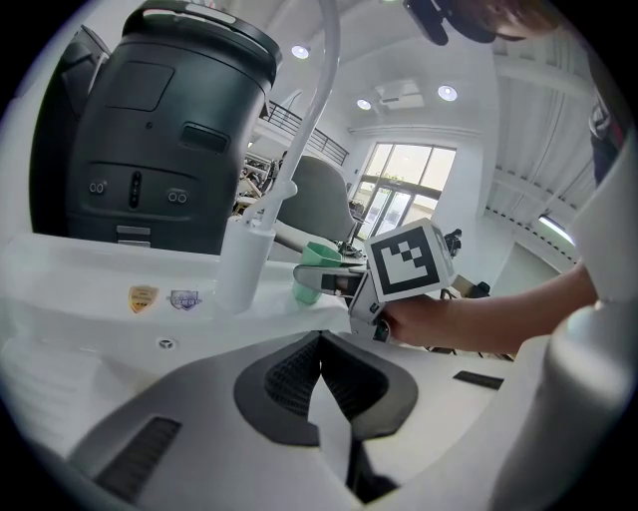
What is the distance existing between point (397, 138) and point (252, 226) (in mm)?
6473

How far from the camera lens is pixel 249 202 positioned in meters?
1.065

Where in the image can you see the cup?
(319, 254)

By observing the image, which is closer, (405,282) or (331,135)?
(405,282)

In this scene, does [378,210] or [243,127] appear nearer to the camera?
[243,127]

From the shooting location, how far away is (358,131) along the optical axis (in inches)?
197.76

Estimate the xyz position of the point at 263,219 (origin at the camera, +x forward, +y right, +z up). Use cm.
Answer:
(15.3, -5.8, 4.1)

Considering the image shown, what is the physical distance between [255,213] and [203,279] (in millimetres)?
138

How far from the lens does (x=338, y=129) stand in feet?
16.252

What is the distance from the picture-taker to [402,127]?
363.8 cm

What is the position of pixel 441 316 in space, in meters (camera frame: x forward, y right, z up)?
(0.133, 0.136, -0.066)

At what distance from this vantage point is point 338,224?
613 mm

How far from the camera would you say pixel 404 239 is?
0.125 meters

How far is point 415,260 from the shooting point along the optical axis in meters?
0.118

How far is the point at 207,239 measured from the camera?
39.8cm

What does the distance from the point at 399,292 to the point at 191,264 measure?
264mm

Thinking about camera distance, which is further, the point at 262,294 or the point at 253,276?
the point at 262,294

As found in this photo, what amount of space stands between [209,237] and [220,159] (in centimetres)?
22.7
